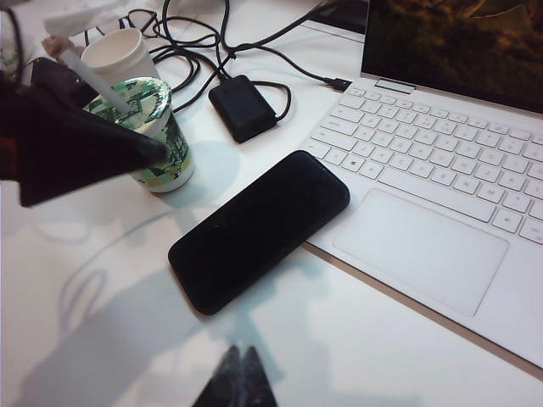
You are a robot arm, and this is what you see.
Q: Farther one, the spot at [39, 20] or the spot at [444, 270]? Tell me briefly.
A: The spot at [39, 20], by depth.
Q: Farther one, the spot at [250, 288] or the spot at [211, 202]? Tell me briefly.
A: The spot at [211, 202], by depth.
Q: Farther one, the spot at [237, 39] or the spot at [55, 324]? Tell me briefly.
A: The spot at [237, 39], by depth.
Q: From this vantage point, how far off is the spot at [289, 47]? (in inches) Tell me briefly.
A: Roughly 20.5 inches from the viewpoint.
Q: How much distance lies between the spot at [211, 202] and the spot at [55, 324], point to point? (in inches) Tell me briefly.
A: I'd say 7.0 inches.
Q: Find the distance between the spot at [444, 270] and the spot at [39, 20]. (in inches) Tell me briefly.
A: 35.3 inches
